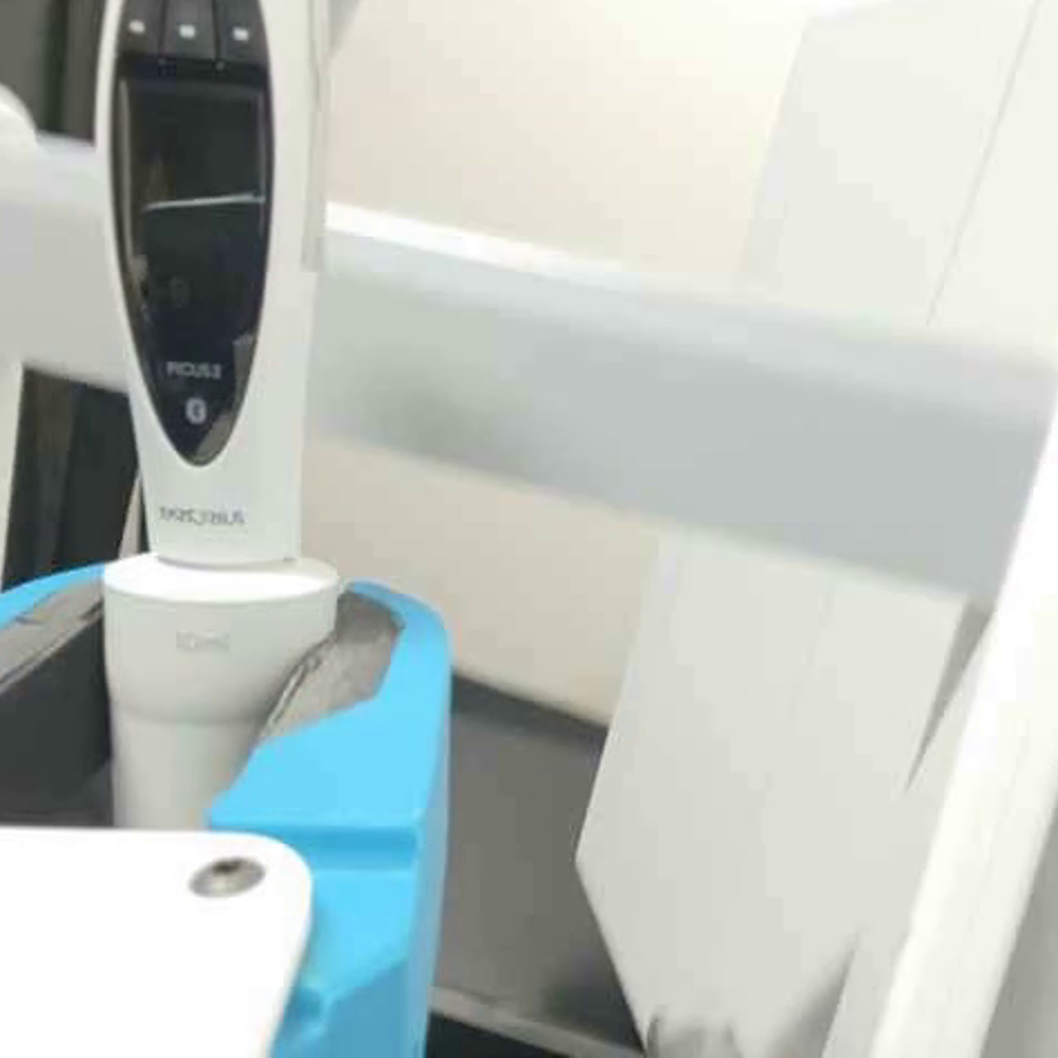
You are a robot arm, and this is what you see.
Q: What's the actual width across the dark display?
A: 15mm
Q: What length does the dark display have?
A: 40mm
